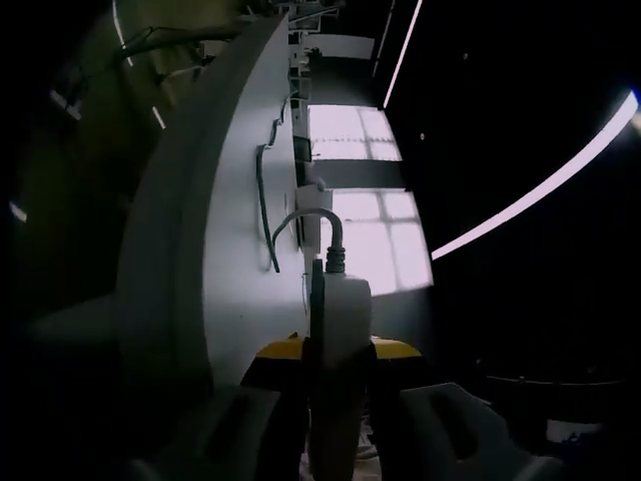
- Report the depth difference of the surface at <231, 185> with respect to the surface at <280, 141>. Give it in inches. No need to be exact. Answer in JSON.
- {"result_in": -15}
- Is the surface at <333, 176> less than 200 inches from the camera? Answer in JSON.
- {"result": true}
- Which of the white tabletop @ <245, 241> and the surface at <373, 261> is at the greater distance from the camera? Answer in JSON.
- {"result": "surface at <373, 261>"}
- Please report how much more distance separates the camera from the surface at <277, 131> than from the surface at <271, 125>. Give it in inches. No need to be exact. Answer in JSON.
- {"result_in": 4}
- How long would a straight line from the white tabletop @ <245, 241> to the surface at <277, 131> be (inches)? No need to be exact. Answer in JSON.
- {"result_in": 16}
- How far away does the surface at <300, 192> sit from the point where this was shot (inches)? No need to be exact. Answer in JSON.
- {"result_in": 50}
